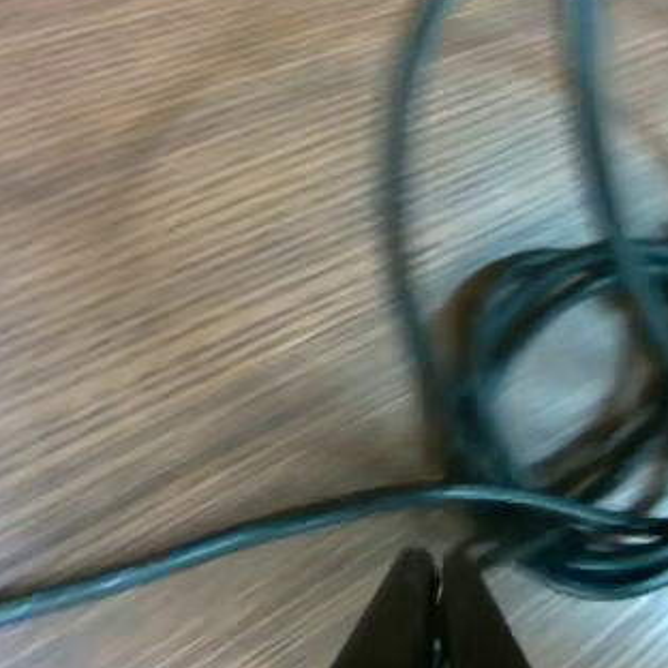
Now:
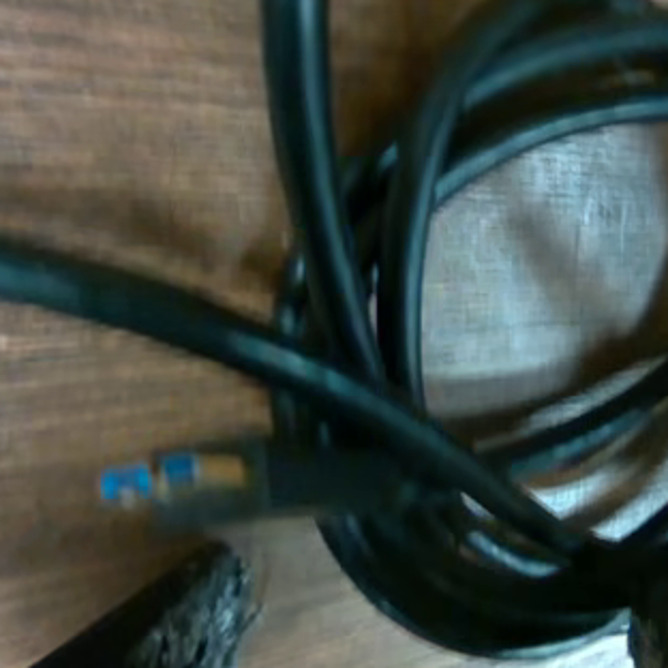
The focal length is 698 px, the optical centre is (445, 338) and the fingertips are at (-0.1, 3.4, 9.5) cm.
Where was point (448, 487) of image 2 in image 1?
[564, 521]
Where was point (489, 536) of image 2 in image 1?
[605, 538]
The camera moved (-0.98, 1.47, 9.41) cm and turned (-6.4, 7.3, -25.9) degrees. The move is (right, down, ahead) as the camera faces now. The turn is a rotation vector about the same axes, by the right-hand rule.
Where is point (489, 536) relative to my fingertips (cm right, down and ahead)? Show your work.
Match in image 1: (605, 538)
Lens distortion: small
With the camera's turn undone = (605, 538) rotated by (6.4, -7.3, 25.9) degrees = (432, 484)
Shift in x = 432 − 489 = -57 px
Pixels from centre = 432 − 445 = -13 px
Depth = (focal length × move right − pixels from centre × move ahead) / shift = (698 × (-0.98) − (-13) × 9.41) / (-57) = (-684.04 − (-122.33)) / (-57) = -561.71 / (-57) = 9.9 cm
Right of the camera = (x − centre x) × depth / focal length = (489 − 445) × 9.9 / 698 = 0.6 cm
Down from the camera = (y − centre y) × depth / focal length = (536 − 338) × 9.9 / 698 = 2.8 cm
From the fingertips = (right, down, depth) − fingertips = (0.6, 2.8, 9.9) − (-0.1, 3.4, 9.5) = (0.7, -0.6, 0.4) cm
Would closing now pinch that exact spot? maybe
